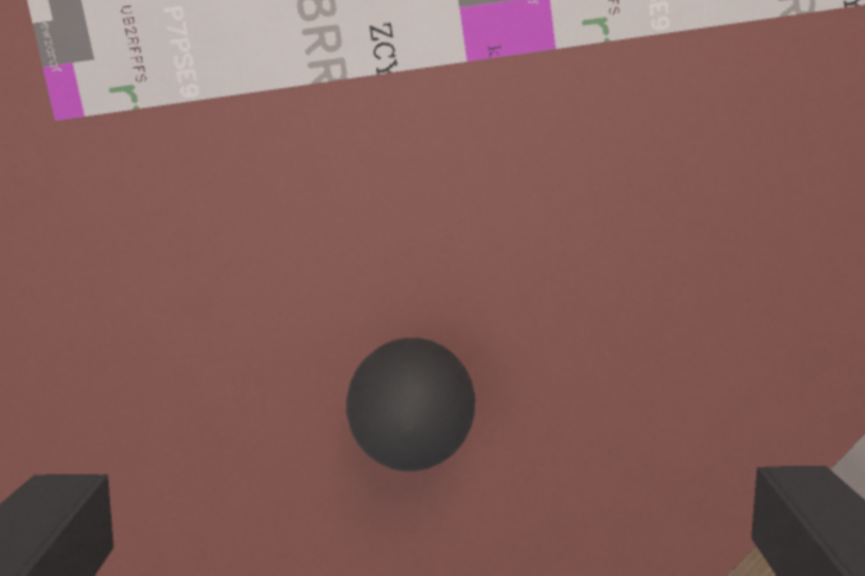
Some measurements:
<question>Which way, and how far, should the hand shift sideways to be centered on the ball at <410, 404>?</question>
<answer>Left: 0.009 metres</answer>
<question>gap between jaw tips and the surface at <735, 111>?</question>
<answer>0.202 metres</answer>
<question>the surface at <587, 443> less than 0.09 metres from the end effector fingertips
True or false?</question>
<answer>False</answer>
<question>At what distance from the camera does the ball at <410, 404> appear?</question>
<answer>0.225 metres</answer>
